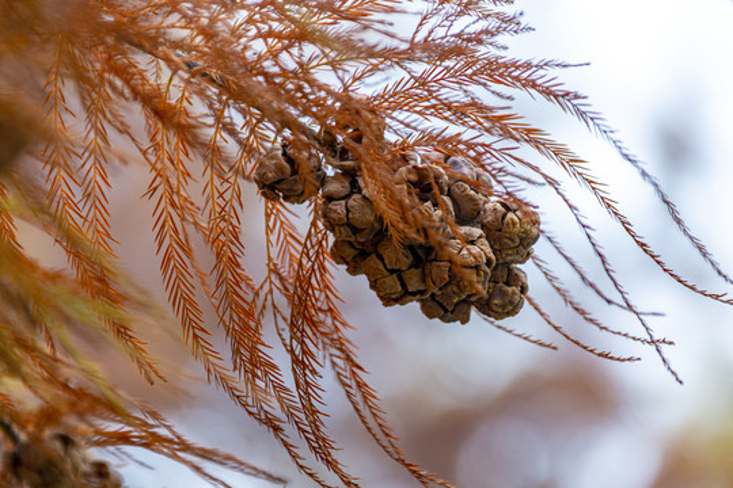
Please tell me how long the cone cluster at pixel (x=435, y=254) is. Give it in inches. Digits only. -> 3.3
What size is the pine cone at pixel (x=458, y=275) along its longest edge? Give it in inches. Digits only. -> 1.1
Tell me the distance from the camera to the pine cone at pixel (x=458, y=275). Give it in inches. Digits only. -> 12.3
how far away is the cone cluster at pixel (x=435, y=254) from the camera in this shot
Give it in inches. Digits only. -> 12.7
